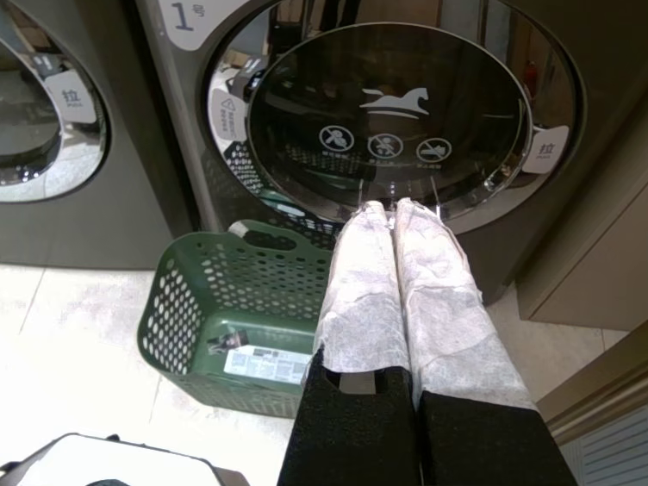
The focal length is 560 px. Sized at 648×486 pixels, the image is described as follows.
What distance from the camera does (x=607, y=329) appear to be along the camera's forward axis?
1.26 m

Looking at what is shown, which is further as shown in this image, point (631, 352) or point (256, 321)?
point (256, 321)

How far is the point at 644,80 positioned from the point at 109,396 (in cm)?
111.1

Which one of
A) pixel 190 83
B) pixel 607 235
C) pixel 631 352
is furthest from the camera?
pixel 607 235

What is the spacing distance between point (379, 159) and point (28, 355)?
0.88 m

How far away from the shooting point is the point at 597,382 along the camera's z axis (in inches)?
26.04

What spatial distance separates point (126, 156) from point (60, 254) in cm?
42.6

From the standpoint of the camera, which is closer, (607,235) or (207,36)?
(207,36)

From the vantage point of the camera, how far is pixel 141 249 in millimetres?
1221

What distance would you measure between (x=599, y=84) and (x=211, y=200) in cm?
64.7

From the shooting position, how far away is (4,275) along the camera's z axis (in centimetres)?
128.8

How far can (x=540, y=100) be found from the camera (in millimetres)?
718

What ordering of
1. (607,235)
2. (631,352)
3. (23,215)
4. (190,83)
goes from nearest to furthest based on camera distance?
(631,352), (190,83), (607,235), (23,215)

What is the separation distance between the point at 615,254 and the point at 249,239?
658mm

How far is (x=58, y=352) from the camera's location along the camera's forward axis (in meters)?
1.21

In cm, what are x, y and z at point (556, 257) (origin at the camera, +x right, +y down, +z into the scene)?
(45.4, 2.8, 107.8)

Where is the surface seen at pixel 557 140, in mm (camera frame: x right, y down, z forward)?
(328, -145, 775)

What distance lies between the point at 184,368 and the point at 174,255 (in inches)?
9.79

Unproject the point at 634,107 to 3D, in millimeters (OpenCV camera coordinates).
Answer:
(440, -192, 772)

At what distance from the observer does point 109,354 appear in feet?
3.98

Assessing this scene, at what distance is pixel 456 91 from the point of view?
2.384ft

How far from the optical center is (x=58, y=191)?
1018 millimetres

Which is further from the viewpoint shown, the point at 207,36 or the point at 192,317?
the point at 192,317
